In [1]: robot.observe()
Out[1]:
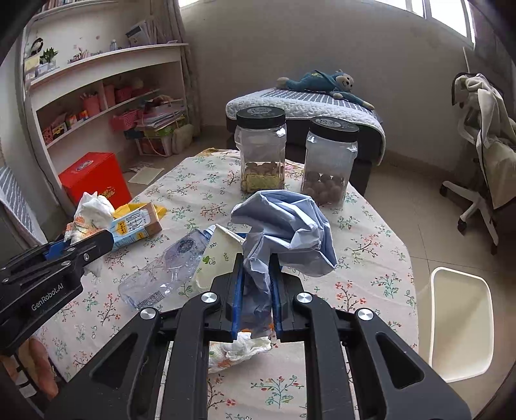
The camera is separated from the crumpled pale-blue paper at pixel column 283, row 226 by 10.5 cm.
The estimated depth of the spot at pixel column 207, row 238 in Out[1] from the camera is 27.2 cm.
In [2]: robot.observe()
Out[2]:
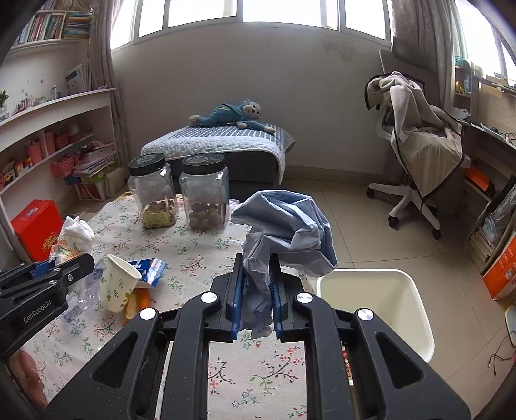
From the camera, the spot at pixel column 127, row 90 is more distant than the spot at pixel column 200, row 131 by 16.2 cm.
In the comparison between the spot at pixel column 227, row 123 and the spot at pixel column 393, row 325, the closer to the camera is the spot at pixel column 393, row 325.
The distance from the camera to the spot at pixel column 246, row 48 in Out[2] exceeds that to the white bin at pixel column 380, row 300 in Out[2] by 52.6 cm.
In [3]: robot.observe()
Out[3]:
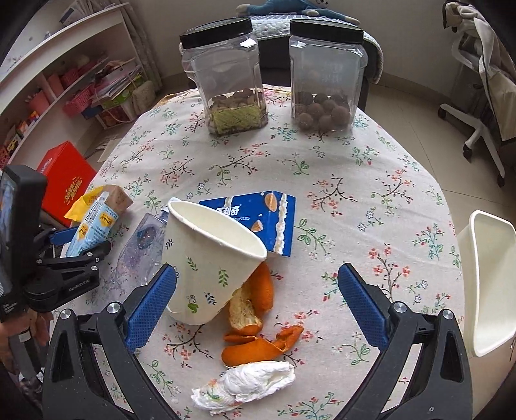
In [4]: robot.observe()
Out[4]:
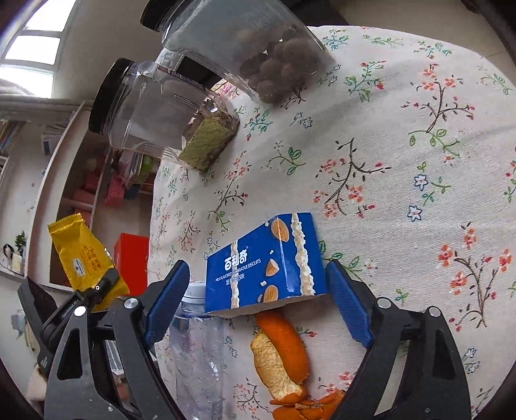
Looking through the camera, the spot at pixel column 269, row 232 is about 12.6 cm away.
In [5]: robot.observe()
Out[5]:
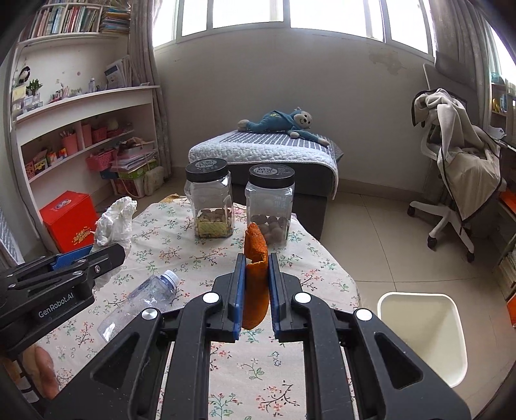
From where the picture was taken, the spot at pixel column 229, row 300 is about 7.9 cm away.
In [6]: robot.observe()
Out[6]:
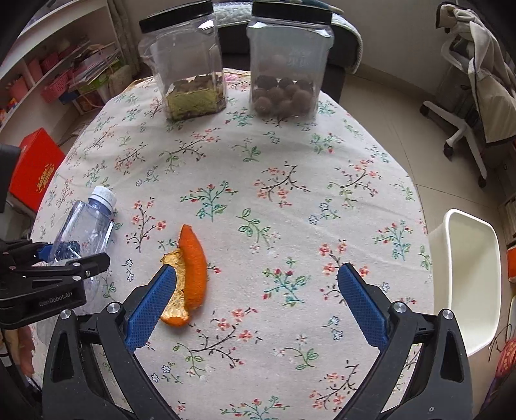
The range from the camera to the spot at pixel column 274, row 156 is 21.7 cm.
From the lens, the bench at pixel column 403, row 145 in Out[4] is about 9.2 cm away.
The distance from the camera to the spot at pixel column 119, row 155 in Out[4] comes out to 90.7 cm.
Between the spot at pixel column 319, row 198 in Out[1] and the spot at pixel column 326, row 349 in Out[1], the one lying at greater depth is the spot at pixel column 319, row 198 in Out[1].
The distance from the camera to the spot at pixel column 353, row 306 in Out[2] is 38.3 cm.
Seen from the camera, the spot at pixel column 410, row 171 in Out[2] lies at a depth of 66.0 cm.
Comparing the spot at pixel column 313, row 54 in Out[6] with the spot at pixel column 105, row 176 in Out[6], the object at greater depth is the spot at pixel column 105, row 176 in Out[6].
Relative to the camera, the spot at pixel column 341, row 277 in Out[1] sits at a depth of 26.5 cm.
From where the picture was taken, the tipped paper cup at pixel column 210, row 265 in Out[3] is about 11.6 cm away.
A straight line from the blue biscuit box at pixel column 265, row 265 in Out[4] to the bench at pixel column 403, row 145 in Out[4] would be 11.3 cm long.
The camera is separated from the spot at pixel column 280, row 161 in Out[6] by 21.3 cm.
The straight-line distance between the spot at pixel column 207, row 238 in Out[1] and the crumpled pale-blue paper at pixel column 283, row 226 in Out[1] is 19.0 cm.
